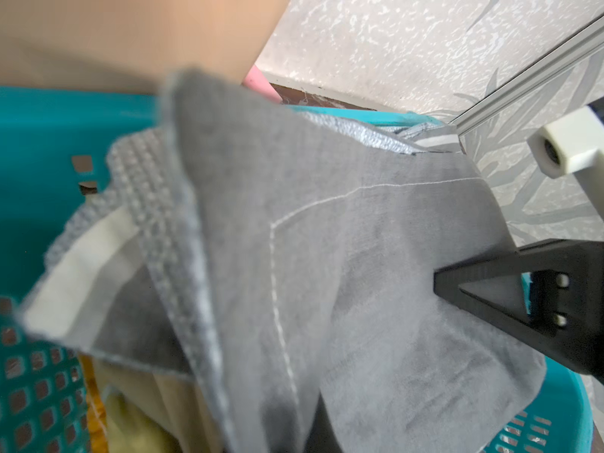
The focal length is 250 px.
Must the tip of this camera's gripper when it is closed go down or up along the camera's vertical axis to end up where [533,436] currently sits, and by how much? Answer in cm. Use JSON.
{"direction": "down", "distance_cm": 12.0}

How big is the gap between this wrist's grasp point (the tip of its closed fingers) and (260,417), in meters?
0.031

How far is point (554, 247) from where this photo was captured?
0.161 metres

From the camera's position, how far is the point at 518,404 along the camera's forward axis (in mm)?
198

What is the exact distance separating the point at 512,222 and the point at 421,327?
575mm

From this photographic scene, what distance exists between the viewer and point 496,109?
1.899 ft

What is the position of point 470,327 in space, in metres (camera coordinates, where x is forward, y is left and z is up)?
(0.188, -0.117, -0.066)

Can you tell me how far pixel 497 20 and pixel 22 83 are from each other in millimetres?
554

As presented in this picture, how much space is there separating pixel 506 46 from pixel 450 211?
0.453m

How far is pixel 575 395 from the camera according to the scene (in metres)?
0.227

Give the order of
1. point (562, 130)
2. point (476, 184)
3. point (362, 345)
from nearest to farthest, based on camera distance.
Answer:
point (362, 345) → point (562, 130) → point (476, 184)

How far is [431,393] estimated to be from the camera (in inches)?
6.42

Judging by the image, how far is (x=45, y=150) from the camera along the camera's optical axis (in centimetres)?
7.7

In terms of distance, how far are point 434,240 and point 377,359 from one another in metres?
0.086

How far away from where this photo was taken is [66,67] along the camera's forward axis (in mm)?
72

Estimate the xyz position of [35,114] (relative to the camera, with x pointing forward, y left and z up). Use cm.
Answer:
(7.1, 8.1, 3.2)

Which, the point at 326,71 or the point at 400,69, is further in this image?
the point at 400,69

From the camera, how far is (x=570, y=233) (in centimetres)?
52.6

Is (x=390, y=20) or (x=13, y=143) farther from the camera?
(x=390, y=20)

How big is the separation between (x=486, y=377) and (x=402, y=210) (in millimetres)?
126

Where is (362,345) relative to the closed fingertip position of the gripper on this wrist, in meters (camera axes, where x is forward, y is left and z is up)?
(0.042, -0.039, -0.009)

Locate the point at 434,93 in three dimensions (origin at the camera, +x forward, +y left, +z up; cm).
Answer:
(51.6, -25.7, 24.4)

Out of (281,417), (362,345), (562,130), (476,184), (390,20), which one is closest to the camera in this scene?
(281,417)

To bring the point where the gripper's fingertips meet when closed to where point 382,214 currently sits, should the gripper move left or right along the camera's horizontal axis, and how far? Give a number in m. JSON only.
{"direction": "right", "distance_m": 0.055}

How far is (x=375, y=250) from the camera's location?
0.149m

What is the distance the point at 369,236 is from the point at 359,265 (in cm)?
1.8

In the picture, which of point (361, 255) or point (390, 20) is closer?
point (361, 255)
